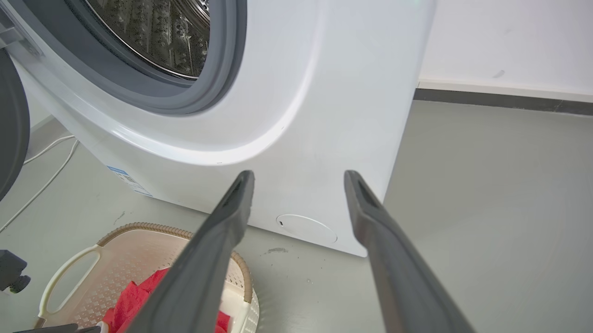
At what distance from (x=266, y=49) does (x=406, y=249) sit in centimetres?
19.5

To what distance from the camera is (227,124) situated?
29.8 centimetres

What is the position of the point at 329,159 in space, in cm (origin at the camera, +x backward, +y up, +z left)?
(-25.2, 0.5, -3.8)

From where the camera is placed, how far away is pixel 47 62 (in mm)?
330

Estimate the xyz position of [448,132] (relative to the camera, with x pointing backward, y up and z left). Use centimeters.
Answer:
(-65.2, 9.2, -44.8)

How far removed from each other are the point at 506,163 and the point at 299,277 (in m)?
0.583

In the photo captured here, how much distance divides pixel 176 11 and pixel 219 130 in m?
0.476

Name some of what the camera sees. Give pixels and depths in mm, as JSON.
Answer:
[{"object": "steel drum", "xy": [158, 37], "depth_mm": 529}]

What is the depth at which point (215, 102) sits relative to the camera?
0.274m

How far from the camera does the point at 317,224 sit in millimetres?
387

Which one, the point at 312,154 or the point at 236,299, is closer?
the point at 312,154

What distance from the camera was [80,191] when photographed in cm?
70.4

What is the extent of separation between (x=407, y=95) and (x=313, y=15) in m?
0.090

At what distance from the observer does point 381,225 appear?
0.254ft

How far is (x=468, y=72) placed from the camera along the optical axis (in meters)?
0.657

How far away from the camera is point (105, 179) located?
0.721 m

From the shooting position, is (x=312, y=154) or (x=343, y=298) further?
(x=343, y=298)

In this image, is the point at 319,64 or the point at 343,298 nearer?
the point at 319,64
